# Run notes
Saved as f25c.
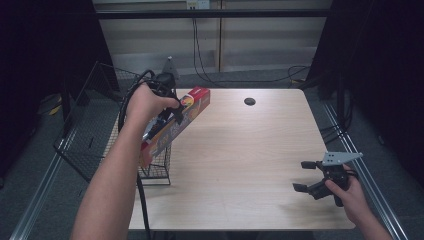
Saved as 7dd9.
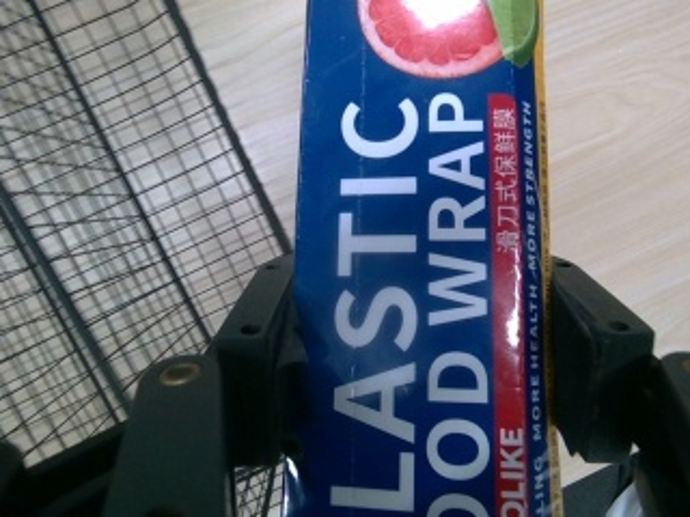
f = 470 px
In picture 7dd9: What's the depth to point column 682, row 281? around 324 millimeters
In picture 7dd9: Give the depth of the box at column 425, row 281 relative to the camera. around 80 millimeters
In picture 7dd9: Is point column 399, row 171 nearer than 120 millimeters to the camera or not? yes
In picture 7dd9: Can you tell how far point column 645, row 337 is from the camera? around 69 millimeters
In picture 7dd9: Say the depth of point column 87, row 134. around 279 millimeters
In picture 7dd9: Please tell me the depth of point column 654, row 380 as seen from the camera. around 67 millimeters
